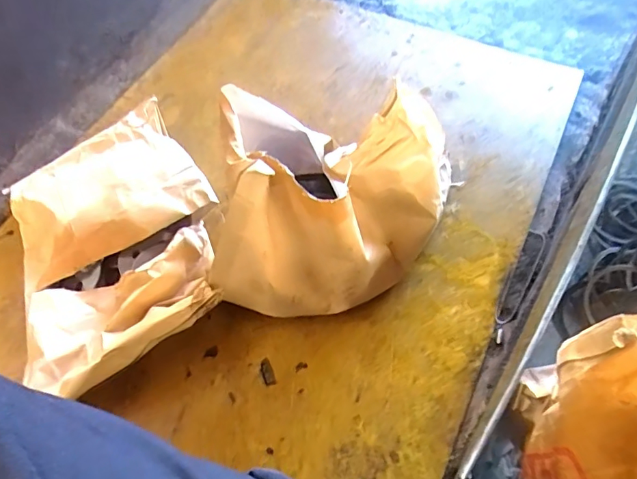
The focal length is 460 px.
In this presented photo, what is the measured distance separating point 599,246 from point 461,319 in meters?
0.255

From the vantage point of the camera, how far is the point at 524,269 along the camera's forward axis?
2.885 ft

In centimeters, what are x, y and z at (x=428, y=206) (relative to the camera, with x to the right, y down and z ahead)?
(19.0, -5.6, 79.2)

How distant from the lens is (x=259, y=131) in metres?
0.844

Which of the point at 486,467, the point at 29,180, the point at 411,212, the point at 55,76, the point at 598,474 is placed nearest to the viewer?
the point at 598,474

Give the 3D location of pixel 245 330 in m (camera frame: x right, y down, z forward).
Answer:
(-0.133, 0.166, 0.843)

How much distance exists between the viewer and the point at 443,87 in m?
1.111

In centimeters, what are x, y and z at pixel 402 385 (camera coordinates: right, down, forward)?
(14.5, 25.2, 79.6)

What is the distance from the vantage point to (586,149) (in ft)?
3.334

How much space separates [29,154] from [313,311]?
31.43 inches

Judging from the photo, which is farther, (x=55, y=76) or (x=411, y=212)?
(x=55, y=76)

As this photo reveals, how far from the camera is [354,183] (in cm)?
74.6

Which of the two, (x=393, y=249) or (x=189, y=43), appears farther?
(x=189, y=43)

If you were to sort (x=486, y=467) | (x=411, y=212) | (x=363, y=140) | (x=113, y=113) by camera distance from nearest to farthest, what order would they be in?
(x=486, y=467), (x=363, y=140), (x=411, y=212), (x=113, y=113)

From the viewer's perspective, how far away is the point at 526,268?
2.887 ft

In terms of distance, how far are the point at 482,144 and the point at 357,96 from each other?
0.310 meters

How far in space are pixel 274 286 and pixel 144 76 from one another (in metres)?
0.727

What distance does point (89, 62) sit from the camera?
47.12 inches

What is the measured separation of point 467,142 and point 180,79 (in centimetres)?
70.6

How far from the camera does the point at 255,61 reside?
114.2cm

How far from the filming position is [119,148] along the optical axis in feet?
3.096

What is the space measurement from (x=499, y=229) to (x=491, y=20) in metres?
0.676

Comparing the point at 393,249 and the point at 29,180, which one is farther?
the point at 29,180
